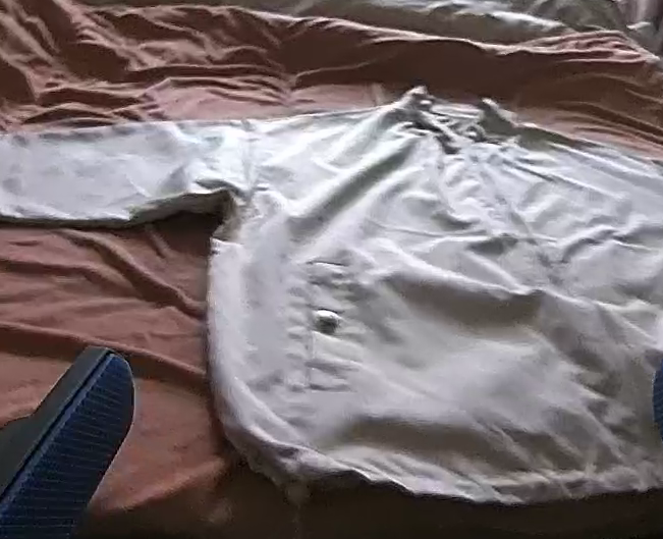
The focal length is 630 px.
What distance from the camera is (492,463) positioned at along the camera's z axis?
389 mm

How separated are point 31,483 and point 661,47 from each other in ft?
7.178

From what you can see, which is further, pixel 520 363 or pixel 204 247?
pixel 204 247

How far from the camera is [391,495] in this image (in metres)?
0.359

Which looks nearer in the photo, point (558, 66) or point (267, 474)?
point (267, 474)

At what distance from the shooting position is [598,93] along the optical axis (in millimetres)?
1107

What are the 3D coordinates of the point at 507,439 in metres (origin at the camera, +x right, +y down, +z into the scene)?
(0.115, 0.117, 0.400)

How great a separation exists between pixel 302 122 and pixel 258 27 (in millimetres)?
336

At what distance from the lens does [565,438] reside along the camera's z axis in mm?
406

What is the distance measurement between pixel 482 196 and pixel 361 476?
481 millimetres

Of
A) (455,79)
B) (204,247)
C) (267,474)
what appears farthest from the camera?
(455,79)

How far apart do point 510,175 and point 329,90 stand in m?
0.369

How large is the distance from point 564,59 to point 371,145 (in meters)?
0.572

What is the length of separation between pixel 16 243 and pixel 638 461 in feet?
1.805

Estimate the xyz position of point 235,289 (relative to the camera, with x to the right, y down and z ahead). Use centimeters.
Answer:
(-7.8, 1.8, 50.9)

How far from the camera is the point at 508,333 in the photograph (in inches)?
19.92

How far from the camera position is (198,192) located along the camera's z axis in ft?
1.984

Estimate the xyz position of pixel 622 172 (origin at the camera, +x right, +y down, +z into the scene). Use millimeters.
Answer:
(436, -136, 862)

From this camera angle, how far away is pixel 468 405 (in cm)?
42.4

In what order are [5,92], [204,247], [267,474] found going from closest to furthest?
[267,474], [204,247], [5,92]

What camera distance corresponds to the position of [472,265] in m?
0.601

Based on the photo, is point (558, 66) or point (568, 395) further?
point (558, 66)

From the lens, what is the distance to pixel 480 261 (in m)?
0.606
